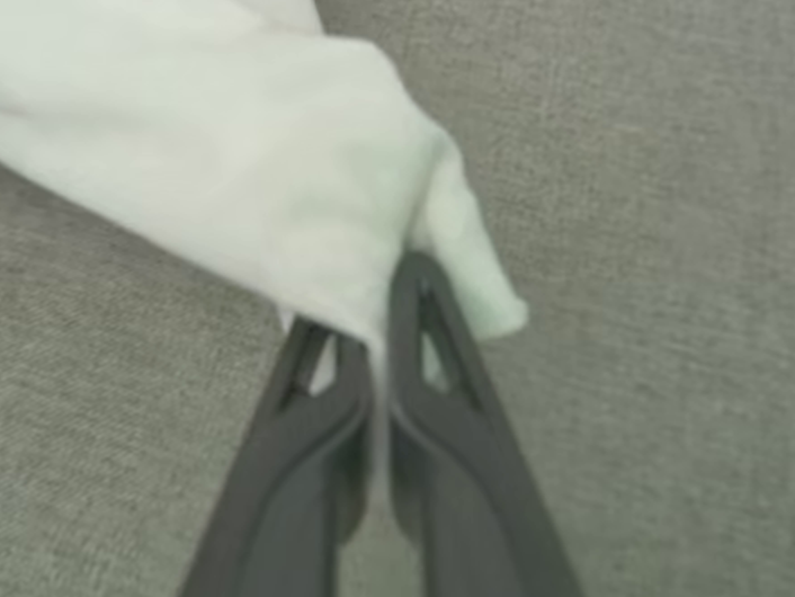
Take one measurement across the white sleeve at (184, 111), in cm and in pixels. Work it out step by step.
Real span: about 3.3 cm
Endpoints: (122, 223), (243, 7)
Span in the image = sqrt((243 - 122)^2 + (223 - 7)^2) = 248 px
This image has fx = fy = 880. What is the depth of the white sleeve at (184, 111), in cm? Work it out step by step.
Distance = focal length * real span / span in the image = 880 * 3.3 / 248 = 11.7 cm
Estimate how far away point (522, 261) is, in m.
0.162
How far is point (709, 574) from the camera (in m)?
0.138
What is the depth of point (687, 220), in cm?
16.9
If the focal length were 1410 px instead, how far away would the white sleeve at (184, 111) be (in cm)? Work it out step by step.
Distance = focal length * real span / span in the image = 1410 * 3.3 / 248 = 18.8 cm
